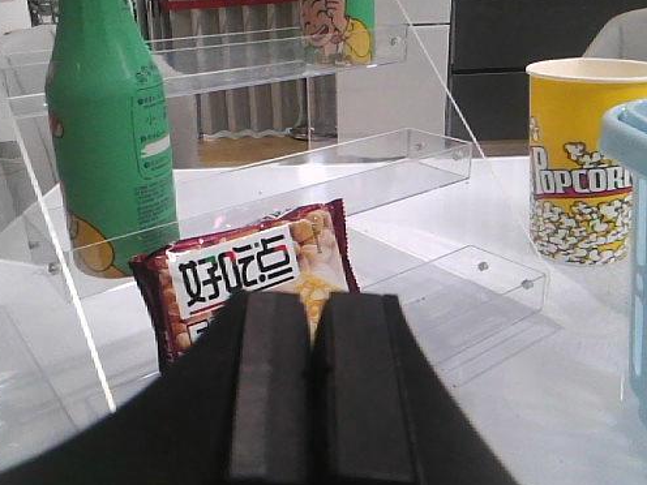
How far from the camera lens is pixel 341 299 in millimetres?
108

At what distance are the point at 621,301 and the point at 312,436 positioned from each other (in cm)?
52.6

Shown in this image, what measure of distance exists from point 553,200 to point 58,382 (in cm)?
44.1

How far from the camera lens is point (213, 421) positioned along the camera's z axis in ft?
0.249

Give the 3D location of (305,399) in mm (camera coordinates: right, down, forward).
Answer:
(-2, 21, 87)

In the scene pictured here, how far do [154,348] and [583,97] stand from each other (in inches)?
15.86

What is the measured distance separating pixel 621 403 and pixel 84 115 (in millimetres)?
373

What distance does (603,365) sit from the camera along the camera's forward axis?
462 millimetres

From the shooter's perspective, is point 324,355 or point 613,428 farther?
point 613,428

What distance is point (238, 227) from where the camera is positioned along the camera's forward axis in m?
0.398

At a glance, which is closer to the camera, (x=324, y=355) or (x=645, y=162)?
(x=324, y=355)

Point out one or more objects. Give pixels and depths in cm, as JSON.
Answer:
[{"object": "green bottle", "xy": [107, 104], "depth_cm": 34.4}, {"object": "popcorn cup", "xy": [588, 158], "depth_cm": 55.6}]

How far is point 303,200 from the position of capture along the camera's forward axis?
17.11 inches

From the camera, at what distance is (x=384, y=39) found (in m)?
0.551

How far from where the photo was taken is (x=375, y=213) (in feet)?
2.462

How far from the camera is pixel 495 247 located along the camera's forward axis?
2.144ft

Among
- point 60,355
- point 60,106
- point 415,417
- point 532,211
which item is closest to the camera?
point 415,417

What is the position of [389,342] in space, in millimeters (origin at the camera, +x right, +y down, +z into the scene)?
(10, 15, 97)
